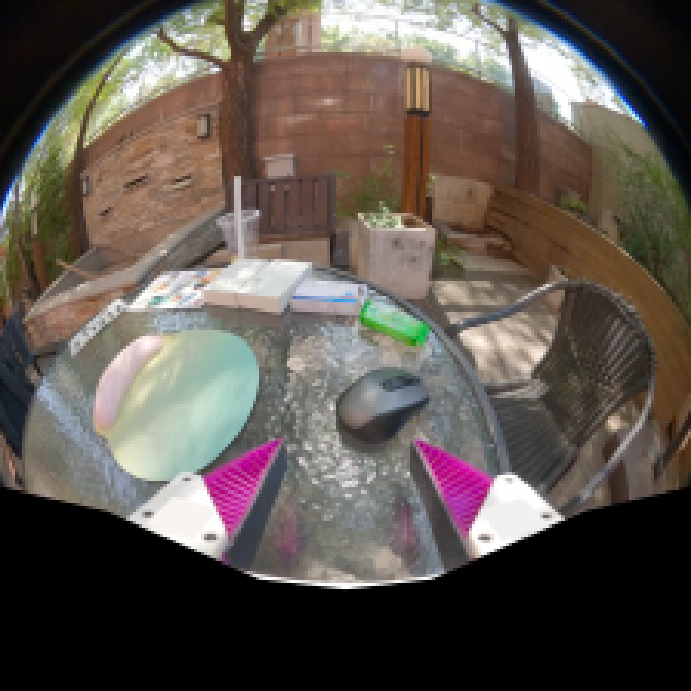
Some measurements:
Query: In this picture, how far from the camera is point (x=439, y=260) (feet)? No need to be exact. Just the number.
Result: 7
Query: How distant is point (x=343, y=538) from point (x=297, y=137) (feet)? No need to be exact. Just the number.
Result: 11
Query: Find the distance between point (x=424, y=186) and the camera. [feet] No need to be exact. Just the number.
Result: 6
Query: How far does the camera sit from point (x=297, y=137) (feet)? No need to be exact. Just the number.
Result: 8
Query: Depth-wise, which is further back, point (x=353, y=411) or point (x=343, y=538)?
Result: point (x=353, y=411)
Query: What's the distance from my viewpoint to point (x=285, y=152) (feet)? No need to be exact. Just the number.
Result: 8
